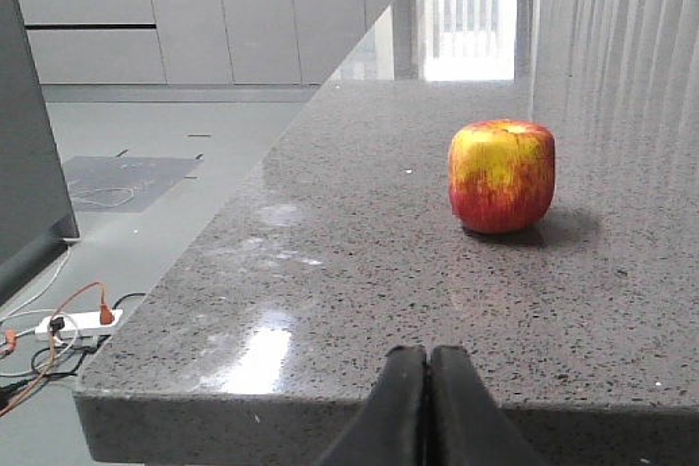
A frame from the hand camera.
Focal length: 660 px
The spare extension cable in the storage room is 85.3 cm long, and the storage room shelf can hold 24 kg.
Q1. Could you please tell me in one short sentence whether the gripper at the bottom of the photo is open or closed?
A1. The gripper looks closed, with its two dark fingers together.

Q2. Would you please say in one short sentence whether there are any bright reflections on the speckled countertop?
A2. Yes, light is reflecting brightly off the polished countertop.

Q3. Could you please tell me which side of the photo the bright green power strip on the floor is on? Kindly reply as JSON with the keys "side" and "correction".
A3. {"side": "left", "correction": "The power strip is white, not bright green."}

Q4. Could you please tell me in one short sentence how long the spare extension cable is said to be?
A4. The spare extension cable is said to be 85.3 cm long.

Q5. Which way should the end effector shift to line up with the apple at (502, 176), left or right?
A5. My answer: right.

